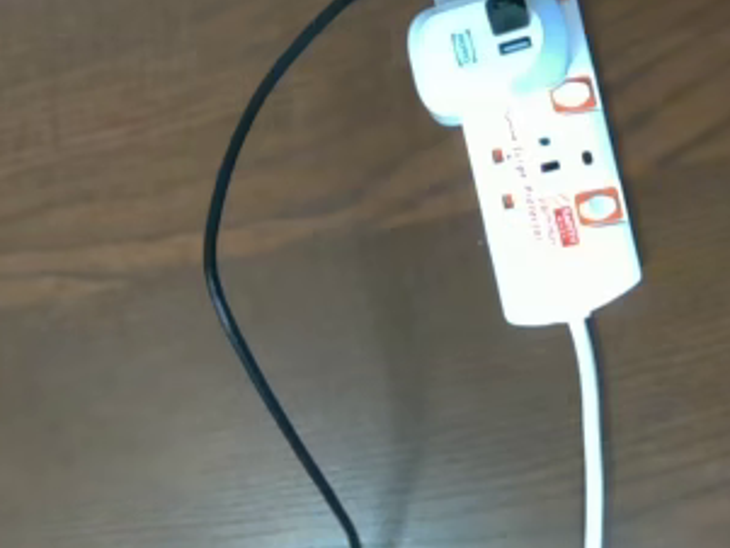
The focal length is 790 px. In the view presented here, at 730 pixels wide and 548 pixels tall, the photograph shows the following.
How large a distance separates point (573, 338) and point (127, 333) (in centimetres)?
23.9

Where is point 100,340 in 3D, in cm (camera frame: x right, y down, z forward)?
(-14.9, 3.8, 43.8)

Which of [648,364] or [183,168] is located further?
[183,168]

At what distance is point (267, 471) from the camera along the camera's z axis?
41.5 centimetres

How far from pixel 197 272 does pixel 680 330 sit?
0.818 feet

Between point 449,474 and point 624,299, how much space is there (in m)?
0.123

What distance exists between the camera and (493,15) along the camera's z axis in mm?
348

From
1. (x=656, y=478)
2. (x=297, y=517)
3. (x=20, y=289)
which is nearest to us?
(x=656, y=478)

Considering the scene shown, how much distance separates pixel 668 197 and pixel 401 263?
5.27 inches

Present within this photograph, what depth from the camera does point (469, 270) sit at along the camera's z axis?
0.402 metres

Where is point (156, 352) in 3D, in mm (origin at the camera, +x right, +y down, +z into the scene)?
(-115, 44, 431)

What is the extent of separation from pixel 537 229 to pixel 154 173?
0.693 ft

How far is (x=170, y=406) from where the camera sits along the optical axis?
0.428 meters

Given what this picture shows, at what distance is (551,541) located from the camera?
0.386 m

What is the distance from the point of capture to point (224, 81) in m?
0.433

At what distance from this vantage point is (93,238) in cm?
44.2

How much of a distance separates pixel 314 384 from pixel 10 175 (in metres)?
0.217

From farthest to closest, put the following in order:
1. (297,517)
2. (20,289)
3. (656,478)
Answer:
(20,289) > (297,517) > (656,478)

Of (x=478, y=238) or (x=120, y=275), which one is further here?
(x=120, y=275)

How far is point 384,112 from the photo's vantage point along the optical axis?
1.362 feet

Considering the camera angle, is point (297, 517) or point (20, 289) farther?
point (20, 289)

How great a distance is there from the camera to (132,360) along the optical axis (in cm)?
43.4

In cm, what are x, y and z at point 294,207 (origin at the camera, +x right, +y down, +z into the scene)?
(-3.8, -3.5, 42.1)
